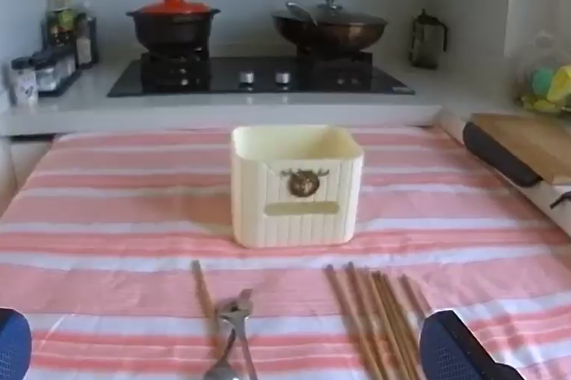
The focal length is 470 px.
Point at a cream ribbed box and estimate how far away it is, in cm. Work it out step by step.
Location: (295, 177)
Edge pixels: (231, 186), (359, 186)
Size in the image = 359 - 231 = 128 px
Physical size ~ 16.2 cm
Depth = focal length * physical size / size in the image = 470 * 16.2 / 128 = 59.5 cm
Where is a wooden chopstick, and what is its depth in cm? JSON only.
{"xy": [333, 279], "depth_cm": 54.0}
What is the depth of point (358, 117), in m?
1.01
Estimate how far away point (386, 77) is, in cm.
123.1
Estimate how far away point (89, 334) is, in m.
0.46
